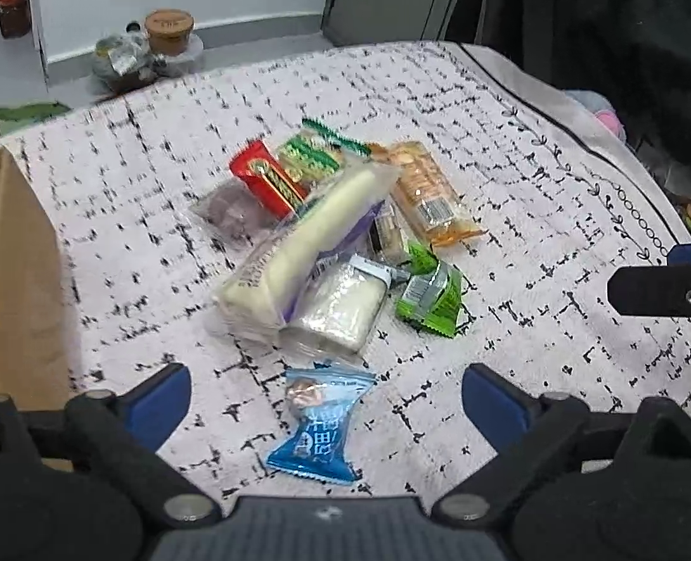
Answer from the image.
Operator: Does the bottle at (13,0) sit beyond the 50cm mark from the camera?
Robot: yes
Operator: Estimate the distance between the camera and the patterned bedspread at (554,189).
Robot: It's 39.8cm away.
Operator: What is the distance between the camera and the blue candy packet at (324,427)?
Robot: Approximately 22.1cm.
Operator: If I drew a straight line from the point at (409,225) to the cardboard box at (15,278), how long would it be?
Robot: approx 26.1cm
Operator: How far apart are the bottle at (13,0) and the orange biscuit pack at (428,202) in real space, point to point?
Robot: It's about 161.2cm.
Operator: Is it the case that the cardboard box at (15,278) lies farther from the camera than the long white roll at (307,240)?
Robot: no
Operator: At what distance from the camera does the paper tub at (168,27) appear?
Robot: Looks like 105.2cm.
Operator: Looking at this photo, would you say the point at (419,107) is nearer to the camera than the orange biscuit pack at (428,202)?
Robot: no
